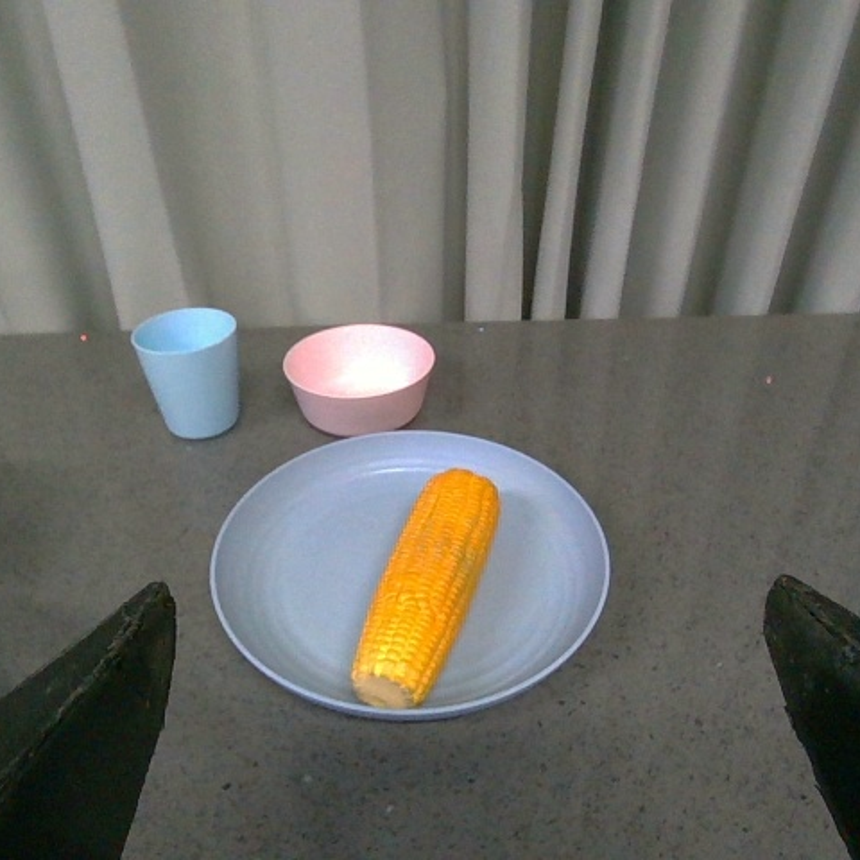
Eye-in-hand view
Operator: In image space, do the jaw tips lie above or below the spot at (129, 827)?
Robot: above
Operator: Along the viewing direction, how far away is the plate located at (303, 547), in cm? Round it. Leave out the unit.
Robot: 44
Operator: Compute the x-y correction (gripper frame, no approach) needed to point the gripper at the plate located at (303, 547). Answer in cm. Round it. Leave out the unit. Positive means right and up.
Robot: -7, -21
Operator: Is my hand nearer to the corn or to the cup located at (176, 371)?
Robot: corn
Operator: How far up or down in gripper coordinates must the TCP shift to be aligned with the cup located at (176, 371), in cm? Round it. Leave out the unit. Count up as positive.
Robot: -14
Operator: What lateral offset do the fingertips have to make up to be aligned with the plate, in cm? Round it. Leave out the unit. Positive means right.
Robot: -7
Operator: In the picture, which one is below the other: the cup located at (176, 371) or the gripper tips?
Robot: the gripper tips
